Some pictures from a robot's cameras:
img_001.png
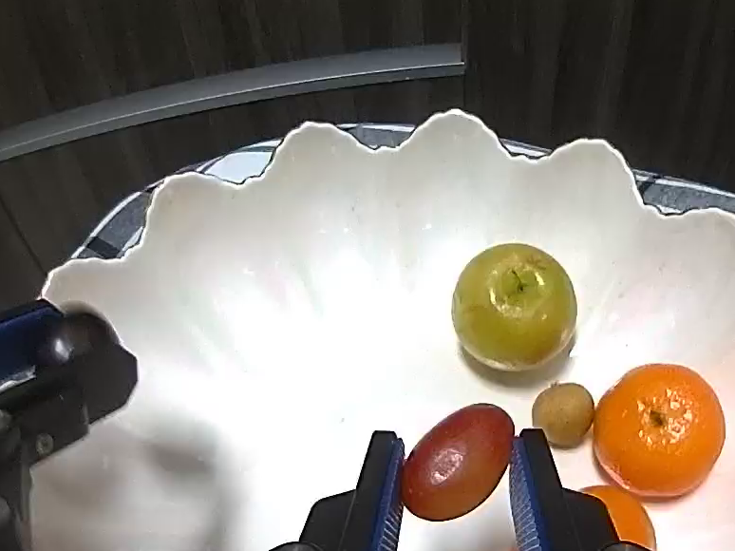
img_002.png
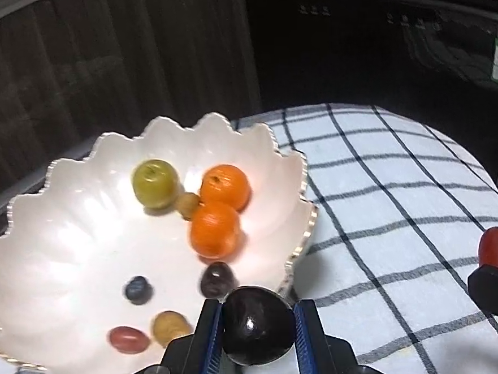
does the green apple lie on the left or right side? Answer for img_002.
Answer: left
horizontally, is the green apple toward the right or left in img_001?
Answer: right
